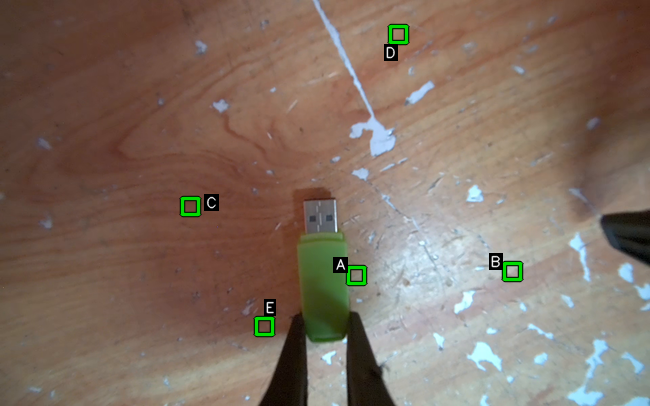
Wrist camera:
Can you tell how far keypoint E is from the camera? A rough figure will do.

95 mm

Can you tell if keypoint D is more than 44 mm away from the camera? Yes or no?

yes

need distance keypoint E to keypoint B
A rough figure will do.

105 mm

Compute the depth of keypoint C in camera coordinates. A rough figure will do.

84 mm

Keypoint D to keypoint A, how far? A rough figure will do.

82 mm

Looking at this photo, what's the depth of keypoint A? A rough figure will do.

92 mm

